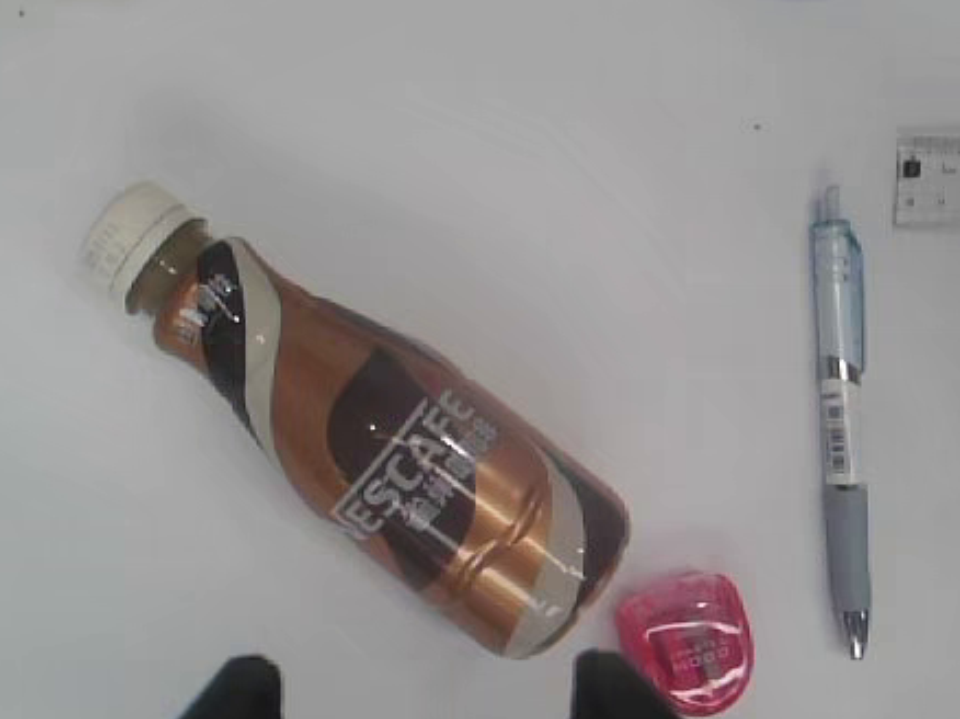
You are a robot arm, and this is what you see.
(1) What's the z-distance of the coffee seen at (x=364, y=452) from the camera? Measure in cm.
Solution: about 27.8 centimeters
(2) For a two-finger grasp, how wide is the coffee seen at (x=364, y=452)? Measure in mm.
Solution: about 50 millimeters
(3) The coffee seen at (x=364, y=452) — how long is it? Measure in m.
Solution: about 0.165 meters
